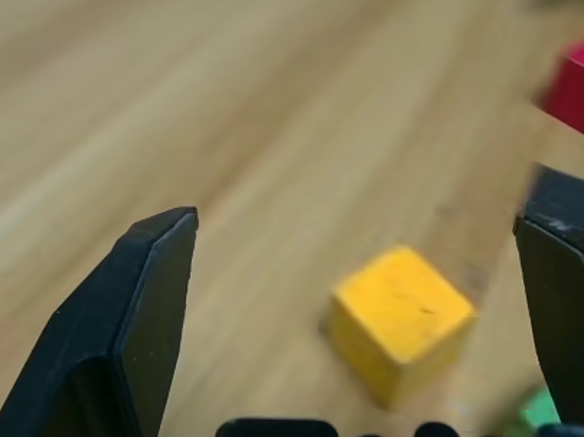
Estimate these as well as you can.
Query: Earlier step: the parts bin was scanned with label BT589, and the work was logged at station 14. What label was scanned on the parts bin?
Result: BT589
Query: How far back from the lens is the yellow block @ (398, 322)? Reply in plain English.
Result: About 20.2cm.
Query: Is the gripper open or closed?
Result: Open
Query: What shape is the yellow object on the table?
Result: A cube
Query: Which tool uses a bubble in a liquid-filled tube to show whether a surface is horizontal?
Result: A spirit level
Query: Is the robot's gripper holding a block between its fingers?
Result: No, the gripper isn't holding anything.
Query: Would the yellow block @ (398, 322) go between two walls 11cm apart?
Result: Yes.
